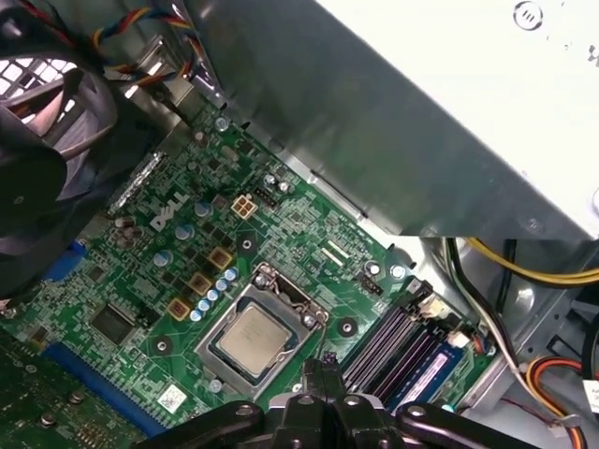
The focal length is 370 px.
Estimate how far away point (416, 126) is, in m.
0.09
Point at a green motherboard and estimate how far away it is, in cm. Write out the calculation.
Position in the image: (215, 228)
Opposite edges: (129, 398), (313, 188)
Size in pixels = sqrt((313 - 129)^2 + (398 - 188)^2) = 279 px
Physical size: about 16.0 cm
Distance from the camera = focal length * physical size / size in pixels = 370 * 16.0 / 279 = 21.2 cm
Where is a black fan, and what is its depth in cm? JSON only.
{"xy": [86, 166], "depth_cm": 15.2}
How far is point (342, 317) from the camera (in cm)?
21.7
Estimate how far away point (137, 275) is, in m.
0.21
